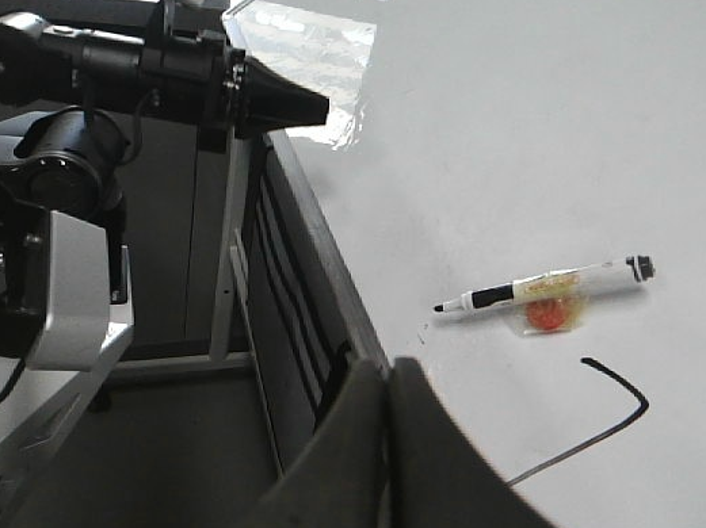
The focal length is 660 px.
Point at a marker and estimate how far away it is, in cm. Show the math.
Location: (611, 275)
Edges: (434, 309), (652, 268)
Span in the image = sqrt((652 - 434)^2 + (309 - 268)^2) = 222 px
Physical span: about 13.8 cm
Depth = focal length * physical span / span in the image = 660 * 13.8 / 222 = 41.0 cm
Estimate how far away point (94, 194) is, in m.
0.50
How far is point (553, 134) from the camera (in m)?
0.50
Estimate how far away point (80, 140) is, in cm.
49.8
